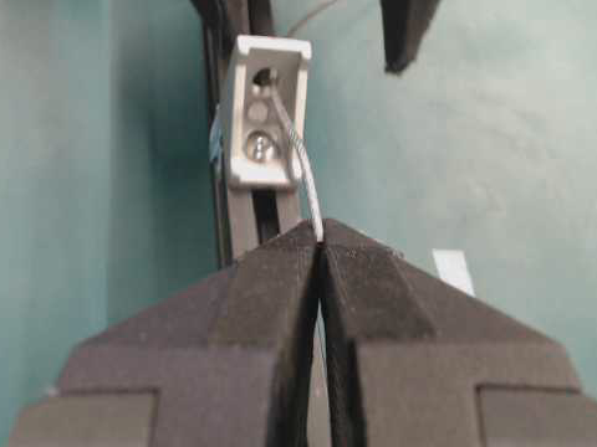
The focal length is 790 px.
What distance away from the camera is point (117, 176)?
0.240m

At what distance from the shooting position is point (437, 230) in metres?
0.260

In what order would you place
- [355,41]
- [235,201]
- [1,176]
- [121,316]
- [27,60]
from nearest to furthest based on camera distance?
[121,316] < [235,201] < [1,176] < [27,60] < [355,41]

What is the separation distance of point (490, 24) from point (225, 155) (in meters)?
0.170

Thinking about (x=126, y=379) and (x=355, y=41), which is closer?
(x=126, y=379)

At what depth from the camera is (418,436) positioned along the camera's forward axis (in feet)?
0.283

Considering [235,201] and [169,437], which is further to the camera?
[235,201]

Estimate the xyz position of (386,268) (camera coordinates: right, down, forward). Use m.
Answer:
(0.014, 0.007, 0.130)

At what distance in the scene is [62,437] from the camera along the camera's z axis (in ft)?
0.295

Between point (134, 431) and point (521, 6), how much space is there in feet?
0.990

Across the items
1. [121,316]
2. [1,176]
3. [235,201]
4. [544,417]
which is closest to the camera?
[544,417]

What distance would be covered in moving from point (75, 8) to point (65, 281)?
109mm

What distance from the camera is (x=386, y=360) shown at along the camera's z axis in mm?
92

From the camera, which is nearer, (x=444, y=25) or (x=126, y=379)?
(x=126, y=379)

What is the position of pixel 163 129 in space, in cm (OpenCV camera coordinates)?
(-4.3, -3.0, 25.4)

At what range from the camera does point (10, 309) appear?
20.8 centimetres

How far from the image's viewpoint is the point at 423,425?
3.47 inches

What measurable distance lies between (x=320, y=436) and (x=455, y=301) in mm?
70

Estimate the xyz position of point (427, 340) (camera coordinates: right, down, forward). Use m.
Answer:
(0.016, 0.014, 0.097)

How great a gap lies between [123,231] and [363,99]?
104mm

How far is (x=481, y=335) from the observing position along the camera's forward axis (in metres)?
0.098

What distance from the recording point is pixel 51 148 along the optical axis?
23.9cm

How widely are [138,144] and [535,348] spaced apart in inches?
7.00
